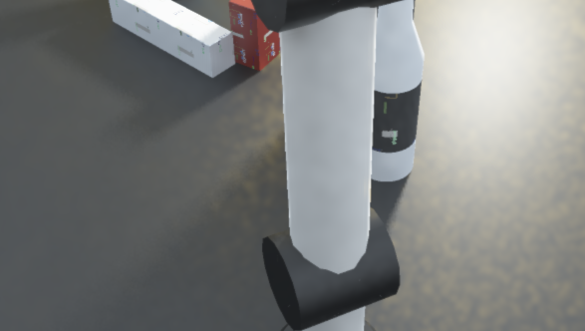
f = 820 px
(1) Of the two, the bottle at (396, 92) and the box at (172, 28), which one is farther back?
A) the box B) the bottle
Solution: A
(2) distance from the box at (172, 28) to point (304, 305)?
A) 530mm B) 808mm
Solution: A
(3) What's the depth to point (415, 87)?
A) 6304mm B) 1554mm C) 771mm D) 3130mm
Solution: C
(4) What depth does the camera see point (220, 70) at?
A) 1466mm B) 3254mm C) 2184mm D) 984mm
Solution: D
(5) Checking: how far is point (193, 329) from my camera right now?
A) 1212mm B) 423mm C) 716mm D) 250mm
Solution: C
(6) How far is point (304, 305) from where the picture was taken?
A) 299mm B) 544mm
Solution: B
